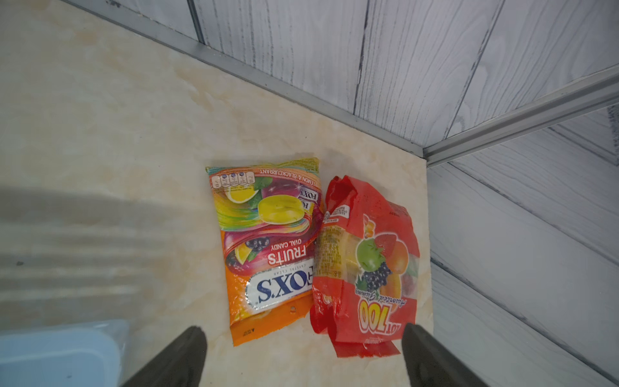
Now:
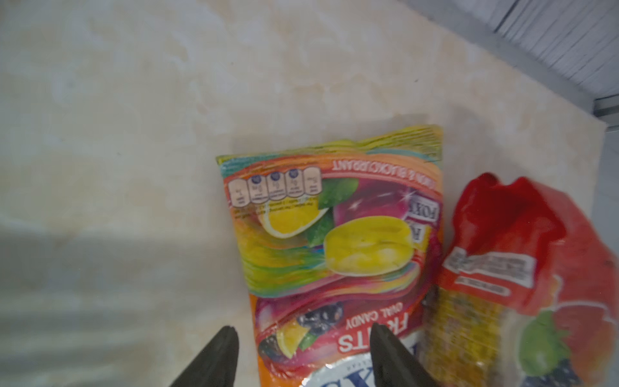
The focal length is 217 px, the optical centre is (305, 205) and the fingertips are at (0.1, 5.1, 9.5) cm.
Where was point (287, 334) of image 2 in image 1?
[240, 251]
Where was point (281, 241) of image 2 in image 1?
[237, 204]
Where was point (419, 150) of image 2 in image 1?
[304, 167]
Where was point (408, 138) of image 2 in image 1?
[300, 162]
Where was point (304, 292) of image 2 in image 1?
[248, 230]
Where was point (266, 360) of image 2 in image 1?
[229, 266]
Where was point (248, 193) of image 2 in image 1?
[220, 182]
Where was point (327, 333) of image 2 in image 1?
[261, 252]
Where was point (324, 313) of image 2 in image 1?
[259, 241]
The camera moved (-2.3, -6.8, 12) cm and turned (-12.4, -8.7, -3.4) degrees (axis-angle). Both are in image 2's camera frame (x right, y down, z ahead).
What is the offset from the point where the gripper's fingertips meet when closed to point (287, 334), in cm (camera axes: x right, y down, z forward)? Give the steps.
Same point in image 1: (240, 251)
Lens distortion: small
With the camera's turn undone = (240, 251) rotated by (12.4, 8.7, 3.4) degrees = (275, 200)
Shift in y = 200 - 334 = -134 px
Pixels from centre = 200 - 205 = -5 px
Depth = (focal length * move down - pixels from centre * move ahead) / shift = (217 * (-6.8) - (-5) * 12) / (-134) = (-1475.6 - (-60)) / (-134) = -1415.6 / (-134) = 10.6 cm
Right of the camera ~ -0.9 cm
Down from the camera ~ 5.9 cm
From the fingertips = (right, down, depth) - fingertips = (-0.9, 5.9, 10.6) - (0.1, 5.1, 9.5) = (-1.0, 0.8, 1.1) cm
Between the fingers? maybe
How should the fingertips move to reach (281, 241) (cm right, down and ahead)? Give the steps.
Same point in image 1: (237, 204)
Lens distortion: small
With the camera's turn undone = (237, 204) rotated by (12.4, 8.7, 3.4) degrees = (272, 154)
Shift in y = 154 - 241 = -87 px
Pixels from centre = 154 - 205 = -51 px
Depth = (focal length * move down - pixels from centre * move ahead) / shift = (217 * (-6.8) - (-51) * 12) / (-87) = (-1475.6 - (-612)) / (-87) = -863.6 / (-87) = 9.9 cm
Right of the camera ~ -1.1 cm
Down from the camera ~ 1.5 cm
From the fingertips = (right, down, depth) - fingertips = (-1.1, 1.5, 9.9) - (0.1, 5.1, 9.5) = (-1.2, -3.6, 0.4) cm
Between the fingers? no
